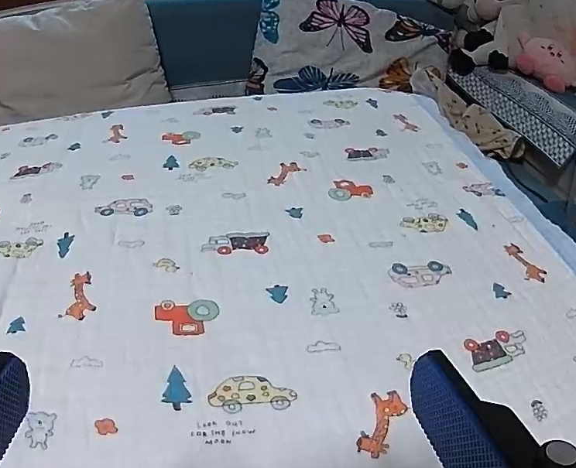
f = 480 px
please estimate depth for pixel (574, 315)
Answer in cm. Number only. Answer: 33.9
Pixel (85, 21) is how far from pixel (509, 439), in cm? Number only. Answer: 125.5
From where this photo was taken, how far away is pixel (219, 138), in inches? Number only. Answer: 21.6
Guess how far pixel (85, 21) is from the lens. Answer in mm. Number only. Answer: 1047
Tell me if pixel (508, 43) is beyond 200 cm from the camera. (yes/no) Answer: No.
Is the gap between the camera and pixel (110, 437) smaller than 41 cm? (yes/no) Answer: Yes.
